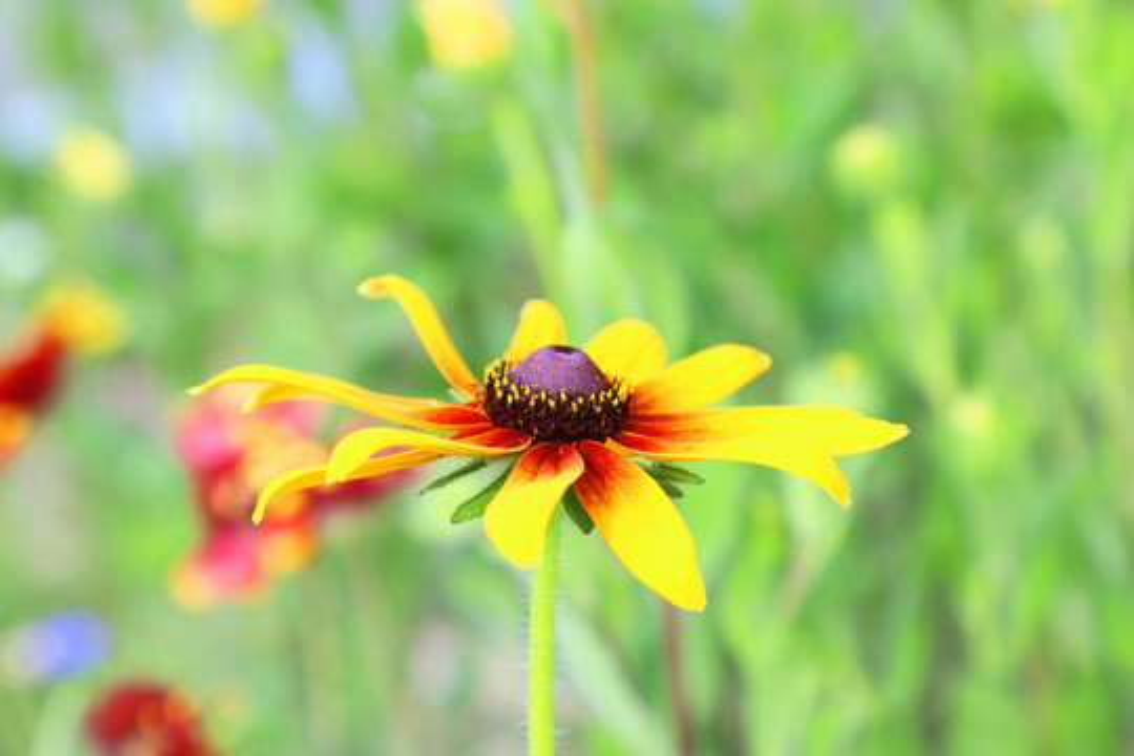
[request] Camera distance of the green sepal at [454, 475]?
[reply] 20.8 cm
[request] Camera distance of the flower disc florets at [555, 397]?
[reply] 21.6 cm
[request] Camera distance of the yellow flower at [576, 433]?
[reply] 21.7 cm
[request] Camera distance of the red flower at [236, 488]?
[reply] 37.7 cm
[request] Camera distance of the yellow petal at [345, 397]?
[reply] 20.3 cm
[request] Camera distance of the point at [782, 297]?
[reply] 39.7 cm
